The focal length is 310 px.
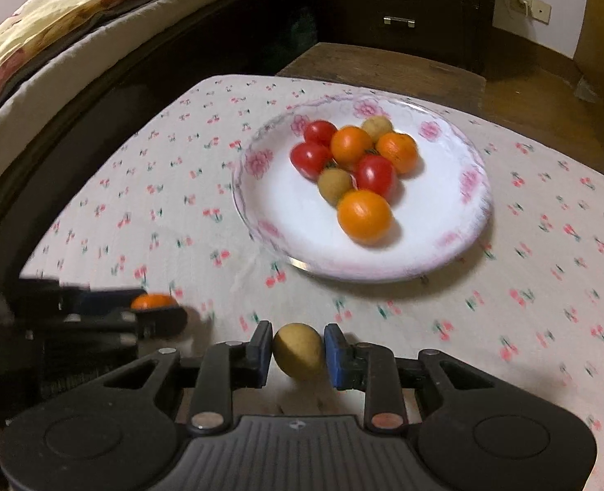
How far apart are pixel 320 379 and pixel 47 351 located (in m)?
0.144

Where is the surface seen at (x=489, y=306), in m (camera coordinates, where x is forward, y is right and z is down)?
(0.173, 0.124, 0.039)

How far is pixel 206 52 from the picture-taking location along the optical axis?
0.482 m

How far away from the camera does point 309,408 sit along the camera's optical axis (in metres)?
0.160

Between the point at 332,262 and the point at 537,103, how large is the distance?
1.047 meters

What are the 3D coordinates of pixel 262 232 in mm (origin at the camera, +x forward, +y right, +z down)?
(190, -25, -8)

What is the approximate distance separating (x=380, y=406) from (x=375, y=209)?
0.137 metres

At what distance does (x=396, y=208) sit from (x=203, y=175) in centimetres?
17.5

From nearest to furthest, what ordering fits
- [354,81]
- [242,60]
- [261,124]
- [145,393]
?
[145,393] → [261,124] → [354,81] → [242,60]

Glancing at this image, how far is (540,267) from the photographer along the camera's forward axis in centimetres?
17.8

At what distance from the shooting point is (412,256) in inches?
7.17

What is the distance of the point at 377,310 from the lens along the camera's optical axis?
0.605 feet

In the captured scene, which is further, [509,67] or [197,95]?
[509,67]

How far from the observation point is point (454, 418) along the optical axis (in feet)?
0.172

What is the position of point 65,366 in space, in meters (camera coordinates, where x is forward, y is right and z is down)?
(0.074, -0.080, 0.040)

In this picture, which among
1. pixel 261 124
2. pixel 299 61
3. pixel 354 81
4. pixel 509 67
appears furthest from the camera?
pixel 509 67

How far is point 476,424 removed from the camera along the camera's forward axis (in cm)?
4.9

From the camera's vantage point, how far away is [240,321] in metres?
0.194

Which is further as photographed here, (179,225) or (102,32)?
(102,32)

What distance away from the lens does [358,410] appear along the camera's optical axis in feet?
0.507

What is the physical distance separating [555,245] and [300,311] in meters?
0.210

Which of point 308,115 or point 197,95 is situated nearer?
point 308,115

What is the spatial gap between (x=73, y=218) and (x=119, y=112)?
184mm
